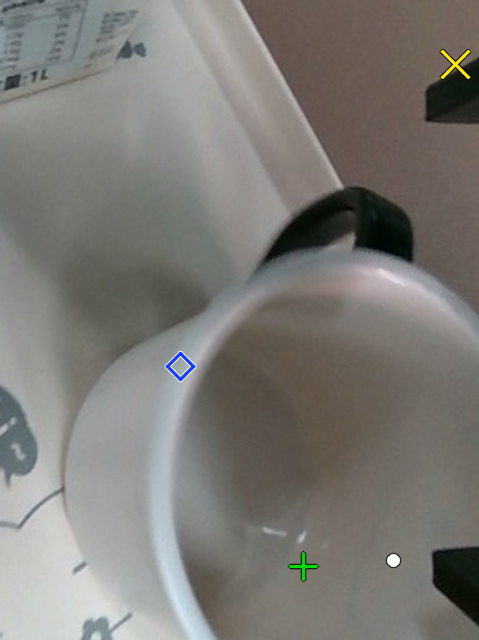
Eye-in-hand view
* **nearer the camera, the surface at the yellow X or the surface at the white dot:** surface at the white dot
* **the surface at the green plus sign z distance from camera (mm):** 218
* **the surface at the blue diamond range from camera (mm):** 148
